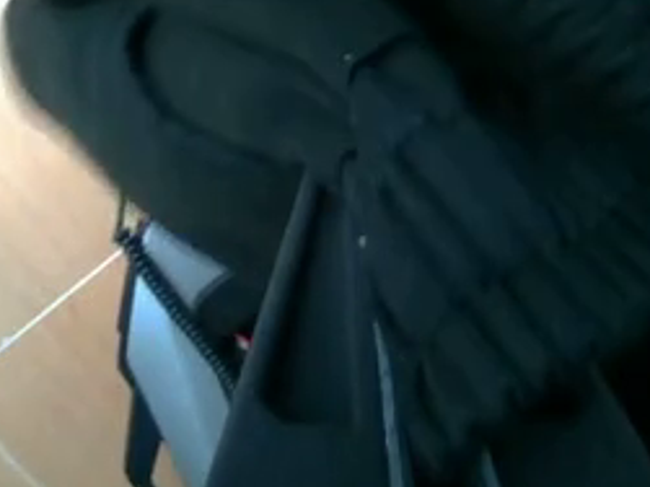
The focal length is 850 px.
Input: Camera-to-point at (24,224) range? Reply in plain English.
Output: The depth of the point at (24,224) is 1.120 metres.
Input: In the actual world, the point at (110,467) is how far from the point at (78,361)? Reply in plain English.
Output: Going straight from the point at (110,467) to the point at (78,361) covers 0.153 metres.
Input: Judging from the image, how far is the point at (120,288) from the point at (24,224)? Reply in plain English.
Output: In the real scene, the point at (120,288) and the point at (24,224) are separated by 0.152 metres, point to point.
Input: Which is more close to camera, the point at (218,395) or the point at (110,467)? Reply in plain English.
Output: For the point at (218,395) versus the point at (110,467), closer to the camera is the point at (218,395).
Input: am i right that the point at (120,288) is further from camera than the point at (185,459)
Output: yes
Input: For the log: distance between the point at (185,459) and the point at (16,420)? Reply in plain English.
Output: From the point at (185,459) to the point at (16,420) it is 0.328 metres.
